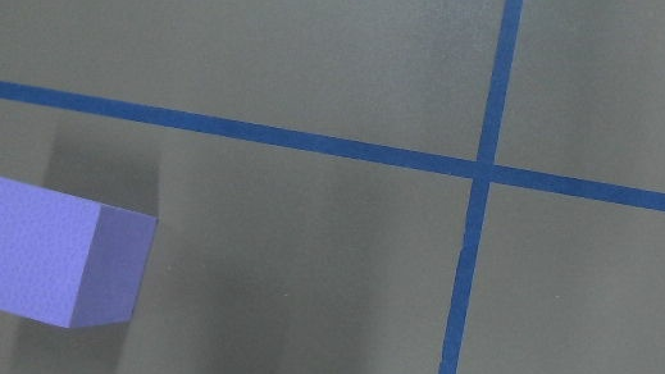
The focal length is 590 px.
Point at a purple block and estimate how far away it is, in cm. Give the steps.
Position in the image: (72, 251)
Edge pixels: (47, 321), (79, 199)
Apparent size = sqrt((79 - 47)**2 + (321 - 199)**2) = 126 px
Real size ~ 5.9 cm
Depth = focal length * real size / apparent size = 590 * 5.9 / 126 = 27.6 cm
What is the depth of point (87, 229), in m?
0.28
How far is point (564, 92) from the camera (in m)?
0.34
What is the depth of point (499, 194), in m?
0.34
